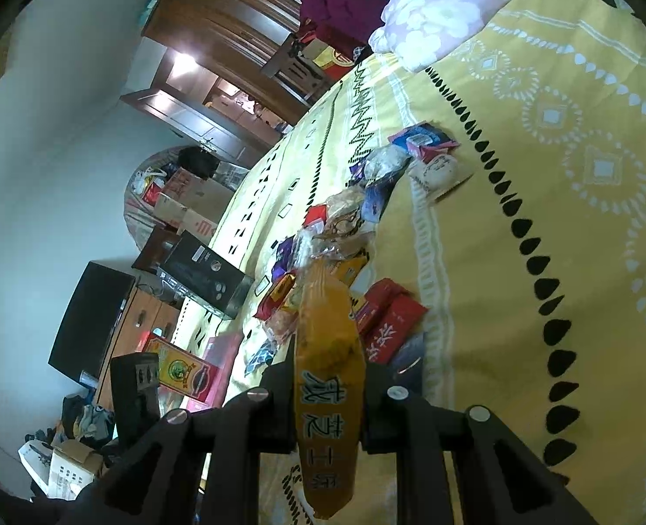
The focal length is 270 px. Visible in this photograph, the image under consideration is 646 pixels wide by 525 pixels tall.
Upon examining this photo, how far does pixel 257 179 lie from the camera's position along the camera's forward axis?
3.561 ft

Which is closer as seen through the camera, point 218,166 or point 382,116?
point 382,116

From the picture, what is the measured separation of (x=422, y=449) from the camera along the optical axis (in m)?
0.051

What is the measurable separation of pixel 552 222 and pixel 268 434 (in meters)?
0.204

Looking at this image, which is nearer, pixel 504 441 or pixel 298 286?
pixel 504 441

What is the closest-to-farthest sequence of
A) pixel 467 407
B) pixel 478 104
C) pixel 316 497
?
pixel 316 497, pixel 467 407, pixel 478 104

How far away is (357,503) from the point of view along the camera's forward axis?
0.132 m

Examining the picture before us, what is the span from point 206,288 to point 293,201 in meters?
0.267

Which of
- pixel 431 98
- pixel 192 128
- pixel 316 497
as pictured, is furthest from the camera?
pixel 192 128

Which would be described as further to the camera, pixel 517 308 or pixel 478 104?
pixel 478 104

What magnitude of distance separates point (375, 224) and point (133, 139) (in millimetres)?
2805

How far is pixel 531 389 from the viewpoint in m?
0.102

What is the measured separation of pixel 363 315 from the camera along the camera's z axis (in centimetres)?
22.3

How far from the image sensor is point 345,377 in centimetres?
6.6

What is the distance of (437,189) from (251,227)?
599 mm

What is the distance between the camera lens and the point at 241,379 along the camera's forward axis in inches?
14.63

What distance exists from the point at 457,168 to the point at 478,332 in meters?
0.173

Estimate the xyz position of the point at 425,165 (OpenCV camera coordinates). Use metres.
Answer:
(0.109, -0.105, 0.259)

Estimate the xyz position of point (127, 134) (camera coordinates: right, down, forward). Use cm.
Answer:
(-194.5, -130.6, 191.8)

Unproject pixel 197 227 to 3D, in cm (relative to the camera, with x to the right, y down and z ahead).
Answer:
(-93.0, -26.6, 182.2)

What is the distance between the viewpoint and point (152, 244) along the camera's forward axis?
179.1cm

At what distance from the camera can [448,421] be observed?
6.4cm

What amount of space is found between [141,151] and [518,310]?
113.10 inches
